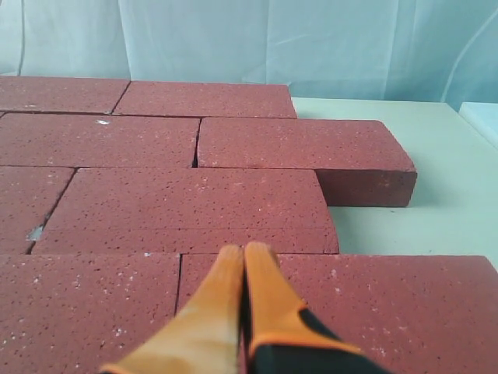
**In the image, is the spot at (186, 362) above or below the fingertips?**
below

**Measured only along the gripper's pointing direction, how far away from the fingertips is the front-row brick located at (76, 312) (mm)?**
approx. 101 millimetres

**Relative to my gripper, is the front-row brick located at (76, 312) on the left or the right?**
left

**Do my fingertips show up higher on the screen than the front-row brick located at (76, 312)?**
yes

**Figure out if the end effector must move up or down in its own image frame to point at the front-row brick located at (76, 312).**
down

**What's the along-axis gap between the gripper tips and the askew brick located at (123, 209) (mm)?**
approx. 201 millimetres

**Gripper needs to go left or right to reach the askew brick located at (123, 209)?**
left

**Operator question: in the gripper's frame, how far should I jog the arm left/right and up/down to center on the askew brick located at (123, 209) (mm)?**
left 105 millimetres, down 77 millimetres

